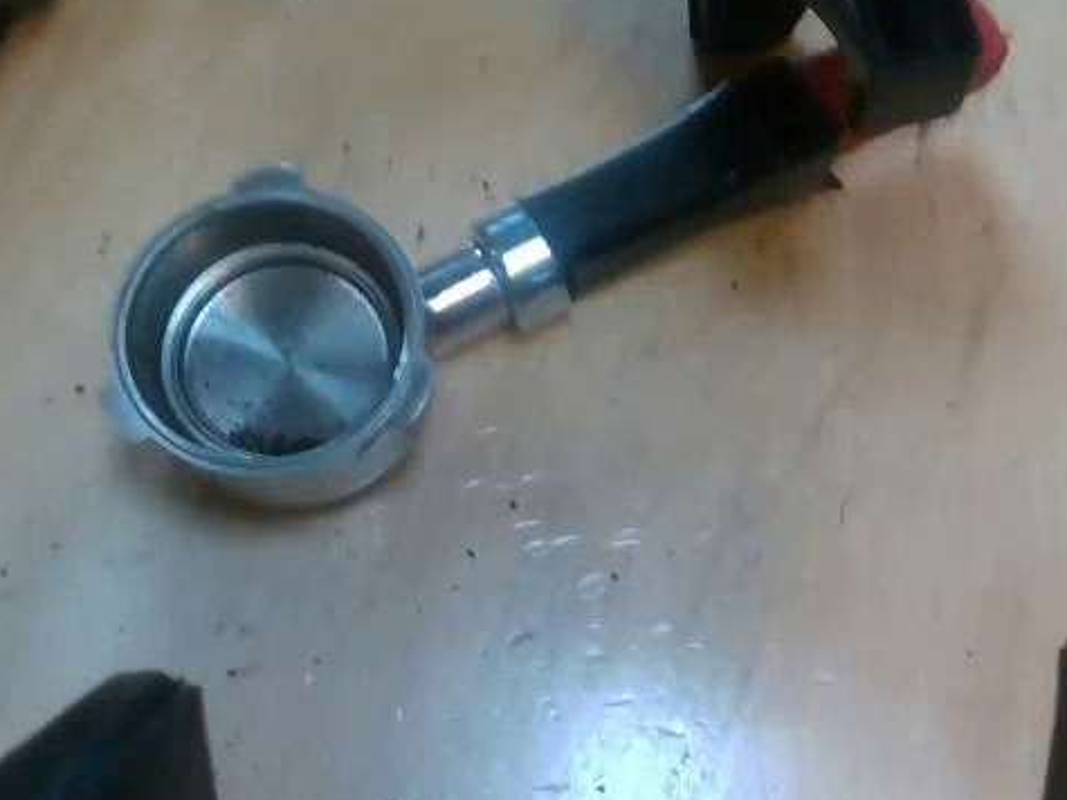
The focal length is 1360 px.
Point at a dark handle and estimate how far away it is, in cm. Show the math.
Position in the image: (755, 144)
Edge pixels: (551, 246), (822, 110)
Size in the image = sqrt((822 - 551)^2 + (246 - 110)^2) = 303 px
True size ≈ 6.8 cm
Distance from the camera = focal length * true size / size in the image = 1360 * 6.8 / 303 = 30.5 cm
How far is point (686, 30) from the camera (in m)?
0.337
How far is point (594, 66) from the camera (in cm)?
33.2
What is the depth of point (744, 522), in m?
0.295
